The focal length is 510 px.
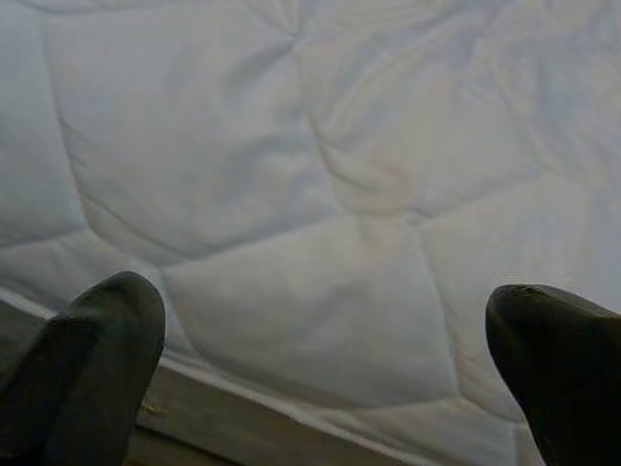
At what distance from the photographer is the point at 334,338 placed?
0.762ft

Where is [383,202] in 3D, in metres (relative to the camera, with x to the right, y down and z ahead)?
(0.033, -0.014, 0.232)

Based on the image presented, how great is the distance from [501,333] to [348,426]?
18.5 cm

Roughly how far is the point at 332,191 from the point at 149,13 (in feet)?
0.37

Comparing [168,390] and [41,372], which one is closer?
[41,372]

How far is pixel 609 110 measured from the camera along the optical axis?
30.1cm

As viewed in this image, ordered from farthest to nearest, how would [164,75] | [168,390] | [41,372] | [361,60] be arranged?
[168,390] → [361,60] → [164,75] → [41,372]

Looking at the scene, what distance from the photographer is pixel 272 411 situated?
26.7 centimetres

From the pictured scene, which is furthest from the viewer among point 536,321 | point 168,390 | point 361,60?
point 168,390

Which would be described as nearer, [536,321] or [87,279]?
[536,321]

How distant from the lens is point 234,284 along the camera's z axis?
22.3cm

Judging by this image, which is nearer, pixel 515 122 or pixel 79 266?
pixel 79 266

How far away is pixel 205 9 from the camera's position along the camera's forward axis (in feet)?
0.77

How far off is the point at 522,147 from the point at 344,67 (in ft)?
0.33

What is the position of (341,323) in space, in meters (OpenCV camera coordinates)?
(0.014, 0.042, 0.230)

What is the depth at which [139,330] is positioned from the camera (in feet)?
0.28

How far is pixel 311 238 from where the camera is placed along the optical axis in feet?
0.73

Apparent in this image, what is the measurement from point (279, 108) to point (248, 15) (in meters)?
0.05

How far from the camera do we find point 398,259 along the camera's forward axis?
0.23 meters

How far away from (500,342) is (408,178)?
146mm

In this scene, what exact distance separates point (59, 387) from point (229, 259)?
0.16 m

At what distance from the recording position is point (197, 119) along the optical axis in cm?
21.7

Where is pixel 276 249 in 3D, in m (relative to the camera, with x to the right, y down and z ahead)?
(-0.015, 0.008, 0.222)
